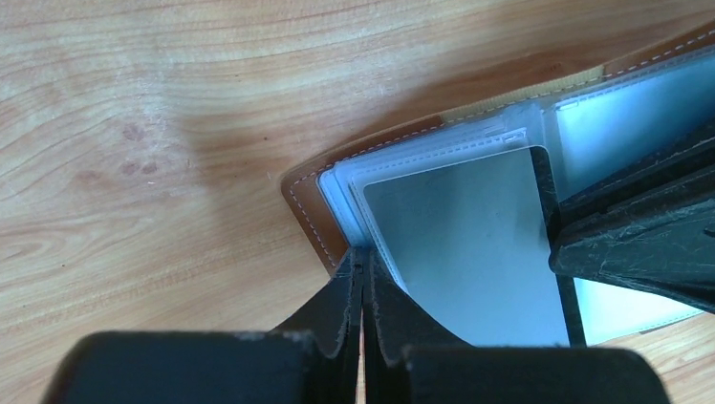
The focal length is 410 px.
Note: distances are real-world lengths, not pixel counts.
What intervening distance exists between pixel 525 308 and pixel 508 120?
6.5 cm

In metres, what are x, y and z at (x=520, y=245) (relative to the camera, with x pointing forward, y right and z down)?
(0.129, 0.051, 0.014)

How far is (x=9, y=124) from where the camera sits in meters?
0.112

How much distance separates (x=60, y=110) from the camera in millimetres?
113

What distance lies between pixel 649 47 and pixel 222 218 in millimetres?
170

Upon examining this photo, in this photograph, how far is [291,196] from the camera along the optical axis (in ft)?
0.458

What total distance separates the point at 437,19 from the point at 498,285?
88 mm

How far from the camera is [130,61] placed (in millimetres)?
114

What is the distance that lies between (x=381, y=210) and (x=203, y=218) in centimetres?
5.8

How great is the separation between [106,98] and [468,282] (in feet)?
0.401

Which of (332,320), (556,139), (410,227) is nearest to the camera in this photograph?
(332,320)

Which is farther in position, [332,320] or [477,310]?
[477,310]

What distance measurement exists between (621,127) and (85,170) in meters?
0.150

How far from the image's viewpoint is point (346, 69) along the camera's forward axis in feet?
0.424

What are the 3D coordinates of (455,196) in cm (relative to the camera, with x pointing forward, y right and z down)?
(12.5, 3.0, -0.2)

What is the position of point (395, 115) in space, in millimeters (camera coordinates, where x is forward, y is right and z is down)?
(139, 13, -29)

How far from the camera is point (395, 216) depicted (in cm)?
13.1

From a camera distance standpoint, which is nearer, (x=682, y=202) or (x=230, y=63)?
(x=682, y=202)

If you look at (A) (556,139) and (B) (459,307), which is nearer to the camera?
(A) (556,139)

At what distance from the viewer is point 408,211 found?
0.130 meters

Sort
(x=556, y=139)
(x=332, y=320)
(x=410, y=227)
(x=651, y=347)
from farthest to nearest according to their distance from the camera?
(x=651, y=347)
(x=410, y=227)
(x=556, y=139)
(x=332, y=320)

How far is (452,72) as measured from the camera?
13.9 centimetres

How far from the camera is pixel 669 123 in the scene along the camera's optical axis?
0.106m
